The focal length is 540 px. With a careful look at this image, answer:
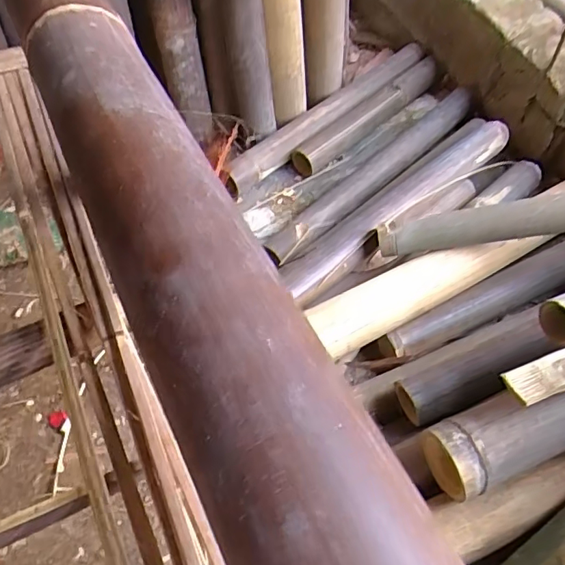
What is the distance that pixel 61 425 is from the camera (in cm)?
79.6

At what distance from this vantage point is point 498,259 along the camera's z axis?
828 millimetres

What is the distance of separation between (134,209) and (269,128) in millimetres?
938

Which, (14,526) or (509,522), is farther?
(509,522)

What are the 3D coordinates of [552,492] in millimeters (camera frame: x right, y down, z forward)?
(305, 238, 612)

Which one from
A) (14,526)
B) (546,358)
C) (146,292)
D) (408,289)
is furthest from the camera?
(408,289)

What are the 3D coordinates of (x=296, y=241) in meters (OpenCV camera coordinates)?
(0.024, -0.071, 0.925)

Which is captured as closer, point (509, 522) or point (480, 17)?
point (509, 522)

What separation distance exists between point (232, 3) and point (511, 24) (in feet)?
1.794

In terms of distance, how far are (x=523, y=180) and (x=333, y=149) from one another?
364 mm

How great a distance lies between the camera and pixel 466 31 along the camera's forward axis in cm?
113.6

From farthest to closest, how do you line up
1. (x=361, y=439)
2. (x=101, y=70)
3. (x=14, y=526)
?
(x=14, y=526) → (x=101, y=70) → (x=361, y=439)

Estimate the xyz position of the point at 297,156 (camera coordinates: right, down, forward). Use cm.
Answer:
(2.9, -24.9, 107.2)

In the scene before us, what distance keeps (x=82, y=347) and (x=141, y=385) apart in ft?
0.256

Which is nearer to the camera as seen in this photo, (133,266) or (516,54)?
(133,266)

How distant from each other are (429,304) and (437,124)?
0.464m

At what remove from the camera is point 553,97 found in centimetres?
95.6

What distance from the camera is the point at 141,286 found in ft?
0.730

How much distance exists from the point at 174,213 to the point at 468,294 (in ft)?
2.276

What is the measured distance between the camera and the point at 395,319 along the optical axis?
76.4cm

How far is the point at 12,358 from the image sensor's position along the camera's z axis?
1.634 ft

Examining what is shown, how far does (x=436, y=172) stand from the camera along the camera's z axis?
933 mm

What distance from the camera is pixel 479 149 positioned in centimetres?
95.7
